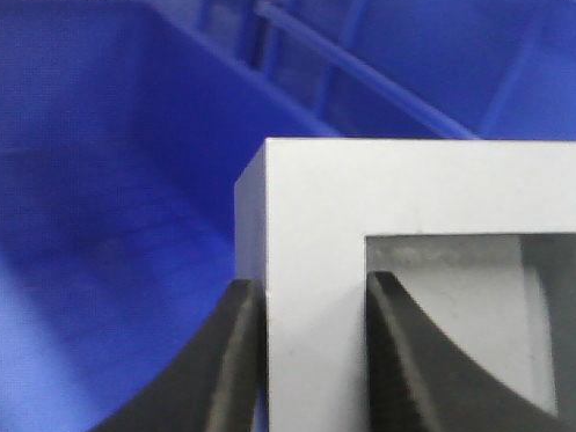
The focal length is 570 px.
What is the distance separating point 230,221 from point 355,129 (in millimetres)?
194

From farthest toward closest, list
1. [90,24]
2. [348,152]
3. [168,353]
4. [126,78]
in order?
[126,78] > [90,24] > [168,353] > [348,152]

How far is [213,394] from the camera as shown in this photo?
0.255ft

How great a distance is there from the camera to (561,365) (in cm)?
13.4

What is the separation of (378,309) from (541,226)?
0.05m

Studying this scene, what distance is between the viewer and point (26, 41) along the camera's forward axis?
52.5cm

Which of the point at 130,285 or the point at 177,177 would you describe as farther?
the point at 177,177

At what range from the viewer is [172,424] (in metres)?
0.07

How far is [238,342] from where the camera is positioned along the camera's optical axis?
0.09 meters

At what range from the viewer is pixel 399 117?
598 mm

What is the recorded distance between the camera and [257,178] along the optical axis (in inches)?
4.98

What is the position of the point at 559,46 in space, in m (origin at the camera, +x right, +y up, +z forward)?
(0.228, 0.143, 0.467)

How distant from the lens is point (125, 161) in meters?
0.63

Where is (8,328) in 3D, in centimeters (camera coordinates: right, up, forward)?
(-20.2, -8.1, 43.0)

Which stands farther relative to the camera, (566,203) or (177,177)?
(177,177)

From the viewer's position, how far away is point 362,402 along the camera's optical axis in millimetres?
114

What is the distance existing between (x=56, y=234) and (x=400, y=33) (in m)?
0.39

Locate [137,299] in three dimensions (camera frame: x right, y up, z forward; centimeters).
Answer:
(-12.4, -6.8, 48.5)

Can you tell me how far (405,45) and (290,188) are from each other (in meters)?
0.51

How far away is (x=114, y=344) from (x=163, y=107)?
0.26 meters

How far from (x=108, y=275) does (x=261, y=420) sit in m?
0.41

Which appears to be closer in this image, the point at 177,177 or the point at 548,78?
the point at 548,78

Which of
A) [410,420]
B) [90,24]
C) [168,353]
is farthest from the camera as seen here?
[90,24]
